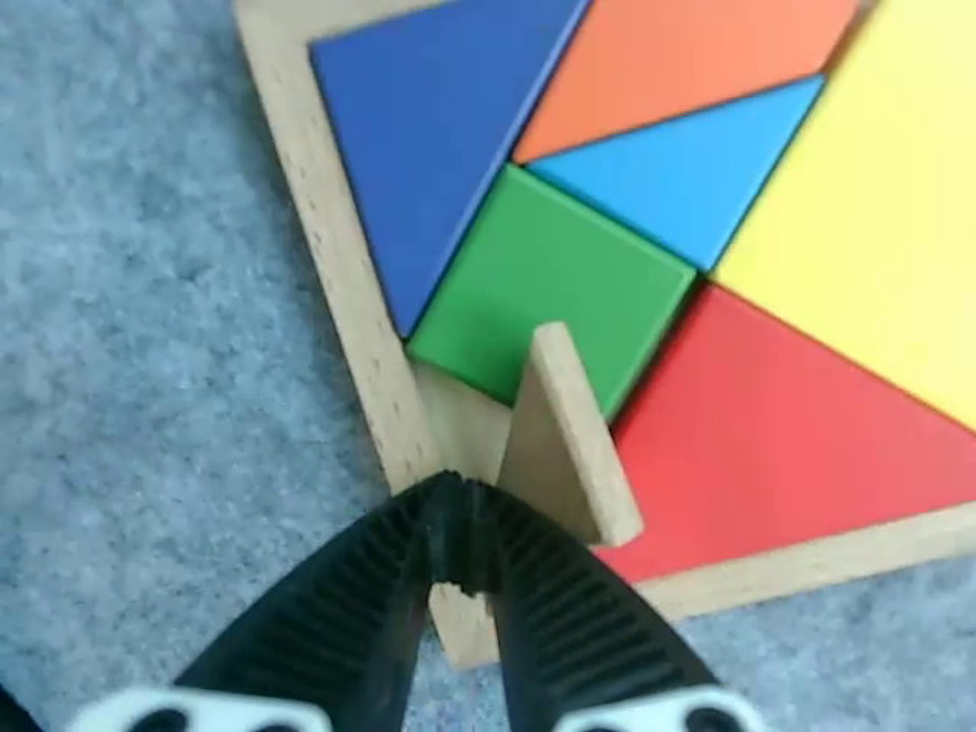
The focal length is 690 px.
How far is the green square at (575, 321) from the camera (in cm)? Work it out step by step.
True size ≈ 3.6 cm
Endpoints: (455, 256), (648, 362)
Size in the image = √((648 − 455)² + (362 − 256)²) = 220 px
Depth = focal length × true size / size in the image = 690 × 3.6 / 220 = 11.3 cm
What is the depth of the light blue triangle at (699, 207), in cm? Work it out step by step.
True size ≈ 2.3 cm
Endpoints: (673, 119), (716, 260)
Size in the image = √((716 − 673)² + (260 − 119)²) = 147 px
Depth = focal length × true size / size in the image = 690 × 2.3 / 147 = 10.8 cm
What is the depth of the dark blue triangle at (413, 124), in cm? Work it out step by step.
True size ≈ 3.1 cm
Endpoints: (316, 73), (499, 170)
Size in the image = √((499 − 316)² + (170 − 73)²) = 207 px
Depth = focal length × true size / size in the image = 690 × 3.1 / 207 = 10.3 cm
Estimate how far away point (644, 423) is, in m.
0.12
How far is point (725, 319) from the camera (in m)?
0.11
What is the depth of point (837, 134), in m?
0.10
